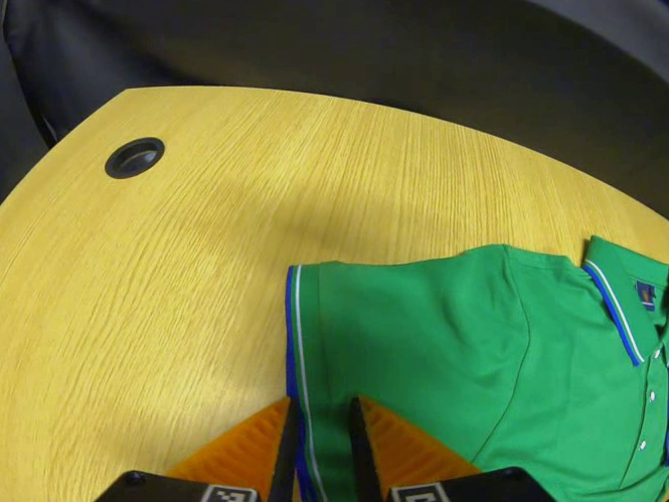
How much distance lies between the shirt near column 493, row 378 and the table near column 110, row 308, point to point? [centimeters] Straight line: 20.5 cm.
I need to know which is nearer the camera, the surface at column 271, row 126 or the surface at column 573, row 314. The nearer one is the surface at column 573, row 314.
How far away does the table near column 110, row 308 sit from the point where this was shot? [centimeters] I'd estimate 14.0 cm.
